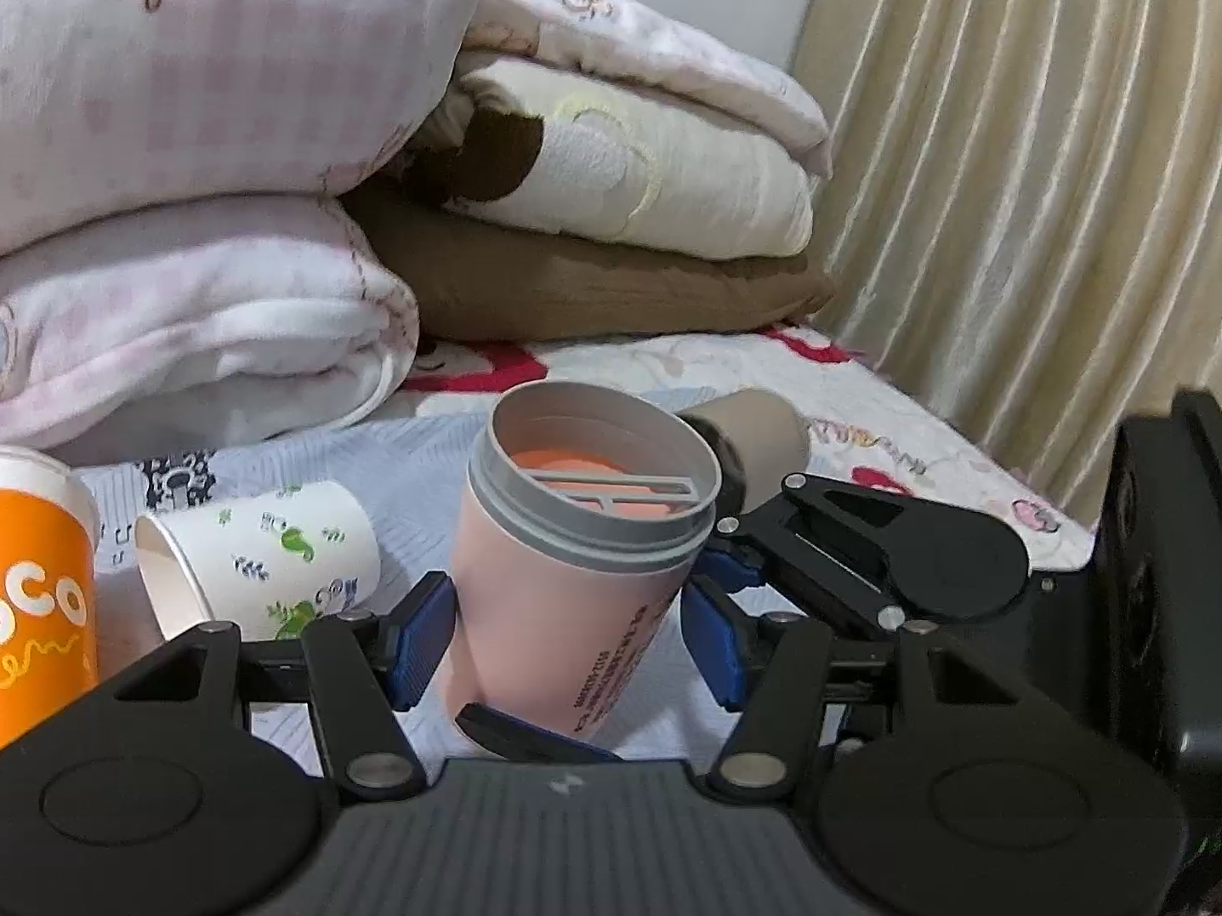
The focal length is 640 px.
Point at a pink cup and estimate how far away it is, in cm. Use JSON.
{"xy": [585, 549], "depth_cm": 12.4}
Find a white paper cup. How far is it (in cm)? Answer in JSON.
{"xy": [278, 560], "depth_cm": 19.4}
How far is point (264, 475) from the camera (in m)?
0.289
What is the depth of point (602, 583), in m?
0.127
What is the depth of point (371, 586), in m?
0.233
